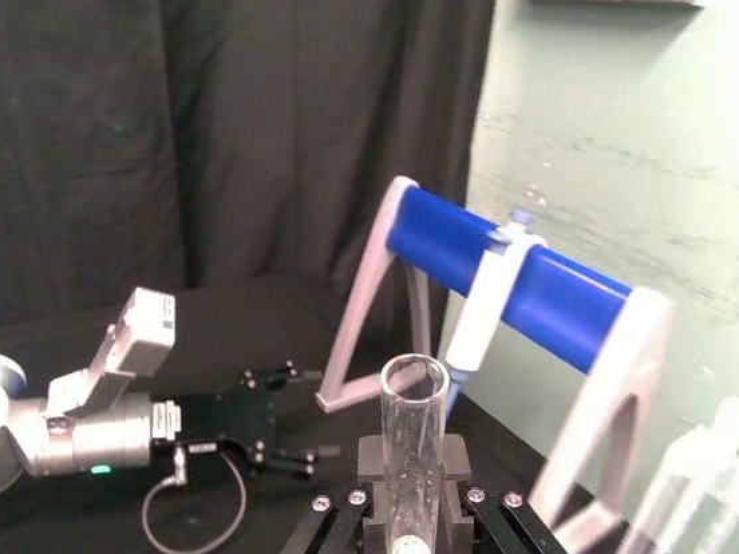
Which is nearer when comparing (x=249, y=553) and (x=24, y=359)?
(x=249, y=553)

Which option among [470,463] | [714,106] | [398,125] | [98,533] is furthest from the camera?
[398,125]

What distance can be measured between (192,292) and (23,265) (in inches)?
9.18

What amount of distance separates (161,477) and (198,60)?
0.53m

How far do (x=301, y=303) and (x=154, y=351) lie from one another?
1.754 ft

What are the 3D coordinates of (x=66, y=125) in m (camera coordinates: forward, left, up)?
(0.641, 0.369, 0.185)

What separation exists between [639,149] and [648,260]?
156 mm

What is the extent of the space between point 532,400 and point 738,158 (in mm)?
520

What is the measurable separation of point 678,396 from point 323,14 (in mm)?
749

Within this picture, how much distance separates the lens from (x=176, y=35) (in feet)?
2.27

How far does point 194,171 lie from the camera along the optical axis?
78.0 centimetres

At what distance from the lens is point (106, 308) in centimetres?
77.1

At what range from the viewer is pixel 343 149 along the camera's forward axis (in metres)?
0.87

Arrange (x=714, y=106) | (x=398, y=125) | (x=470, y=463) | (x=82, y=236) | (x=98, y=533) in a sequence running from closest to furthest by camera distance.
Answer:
(x=98, y=533)
(x=470, y=463)
(x=714, y=106)
(x=82, y=236)
(x=398, y=125)

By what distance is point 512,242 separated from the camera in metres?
0.41

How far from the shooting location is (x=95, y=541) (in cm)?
44.2

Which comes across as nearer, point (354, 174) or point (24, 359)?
point (24, 359)

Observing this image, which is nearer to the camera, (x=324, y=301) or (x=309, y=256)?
(x=324, y=301)

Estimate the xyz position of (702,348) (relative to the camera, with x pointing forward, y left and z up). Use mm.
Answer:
(708, -453, -98)

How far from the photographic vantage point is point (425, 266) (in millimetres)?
519

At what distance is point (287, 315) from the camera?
2.679 ft

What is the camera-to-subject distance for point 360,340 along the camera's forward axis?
769mm

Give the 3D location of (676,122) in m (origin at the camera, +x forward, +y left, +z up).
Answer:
(0.686, -0.401, 0.202)
